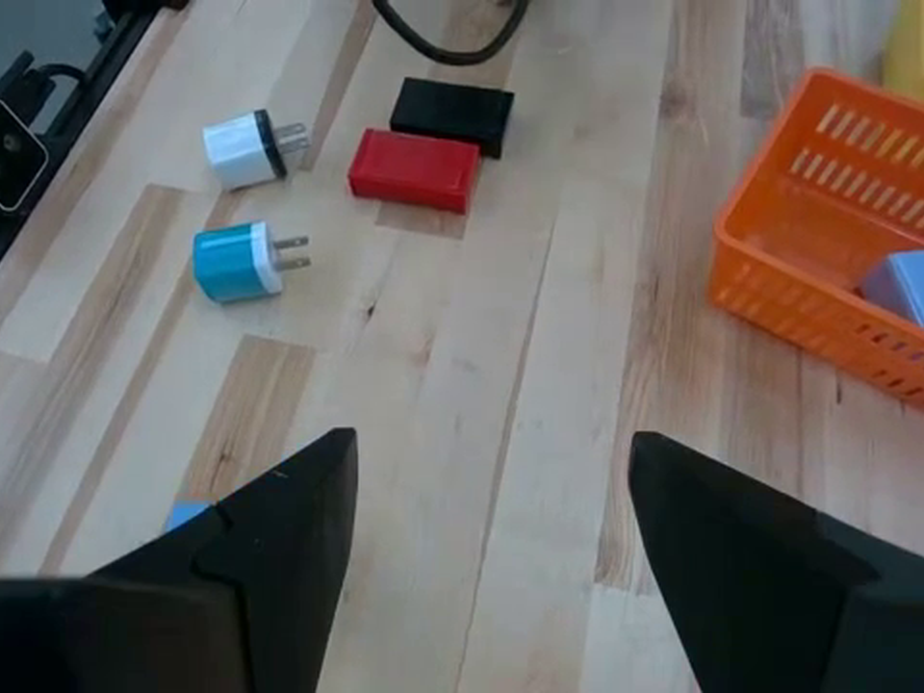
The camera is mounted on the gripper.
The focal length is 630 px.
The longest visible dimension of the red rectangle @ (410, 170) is 6.3 cm.
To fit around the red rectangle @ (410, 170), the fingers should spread 3.5 cm.
